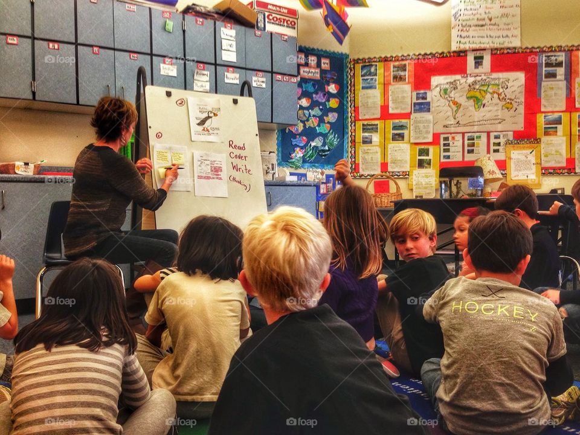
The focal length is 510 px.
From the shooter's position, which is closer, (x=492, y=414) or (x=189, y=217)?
(x=492, y=414)

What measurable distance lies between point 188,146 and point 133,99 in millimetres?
1290

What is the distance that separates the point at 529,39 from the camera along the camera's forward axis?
5.13m

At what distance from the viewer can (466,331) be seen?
1435 millimetres

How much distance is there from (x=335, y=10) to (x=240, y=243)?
12.7 ft

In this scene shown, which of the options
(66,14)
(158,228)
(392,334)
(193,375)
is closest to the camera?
(193,375)

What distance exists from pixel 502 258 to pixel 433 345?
2.19 feet

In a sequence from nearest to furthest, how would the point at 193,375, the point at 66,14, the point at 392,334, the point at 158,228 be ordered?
the point at 193,375, the point at 392,334, the point at 158,228, the point at 66,14

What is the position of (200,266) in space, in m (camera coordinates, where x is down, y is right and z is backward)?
(0.16, -0.30, -1.71)

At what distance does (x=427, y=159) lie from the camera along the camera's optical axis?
17.5 ft

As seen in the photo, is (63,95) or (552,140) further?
(552,140)

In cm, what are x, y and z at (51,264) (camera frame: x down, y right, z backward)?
(21, -109, -234)

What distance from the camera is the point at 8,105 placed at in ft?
12.7

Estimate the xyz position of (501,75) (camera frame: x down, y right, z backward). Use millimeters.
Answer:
(-1426, 2131, -5168)

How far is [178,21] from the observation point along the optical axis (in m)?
4.20

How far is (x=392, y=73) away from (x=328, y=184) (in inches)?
52.7

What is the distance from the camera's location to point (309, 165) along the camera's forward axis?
5266 mm

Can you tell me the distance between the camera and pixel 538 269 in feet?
7.93

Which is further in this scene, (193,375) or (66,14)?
(66,14)

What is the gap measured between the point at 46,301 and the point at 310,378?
744mm

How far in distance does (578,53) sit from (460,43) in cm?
113

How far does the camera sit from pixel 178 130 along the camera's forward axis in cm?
301

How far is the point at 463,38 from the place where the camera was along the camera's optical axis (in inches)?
205
